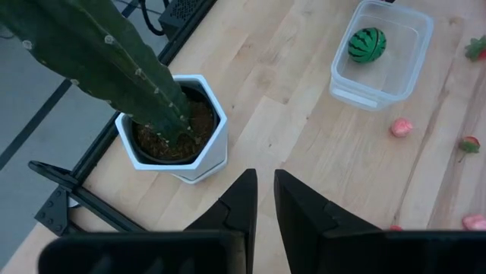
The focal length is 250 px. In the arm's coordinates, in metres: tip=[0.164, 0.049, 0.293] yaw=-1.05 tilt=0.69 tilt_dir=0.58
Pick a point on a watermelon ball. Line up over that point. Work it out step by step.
Watermelon ball: at (367, 45)
Going straight down, the gripper lands at: (261, 215)
Gap right in the picture ≈ 0.195 m
Gap up in the picture ≈ 0.286 m
Picture right, in the arm's axes = (cos(yaw), sin(yaw)) = (cos(-1.05), sin(-1.05)) = (0.498, -0.867)
Picture up, in the arm's axes = (-sin(yaw), cos(yaw)) = (0.867, 0.498)
Move = gap right · picture right + gap up · picture up = 0.195 · (0.498, -0.867) + 0.286 · (0.867, 0.498) = (0.345, -0.027) m
Goal = tip + move = (0.164, 0.049) + (0.345, -0.027) = (0.509, 0.022) m
Length of the move = √(0.345² + (-0.027)²) = 0.346 m
Lined up to begin with (within 0.02 m)? 0.346 ≥ 0.02, so no
